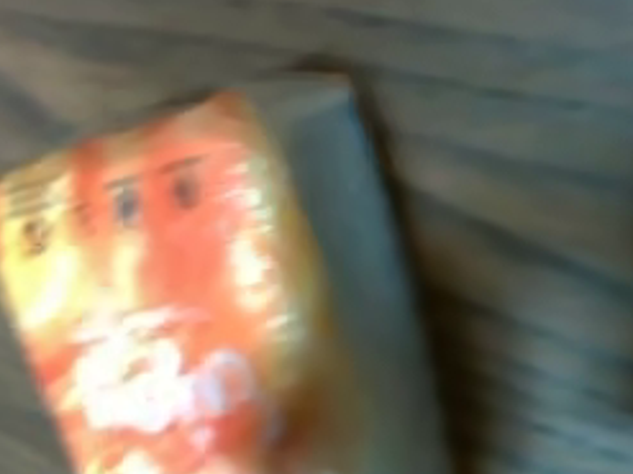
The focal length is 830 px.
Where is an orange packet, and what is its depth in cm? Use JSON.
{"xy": [190, 242], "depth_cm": 9.3}
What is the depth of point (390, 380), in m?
0.105
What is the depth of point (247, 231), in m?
0.091
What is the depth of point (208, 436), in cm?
10.0
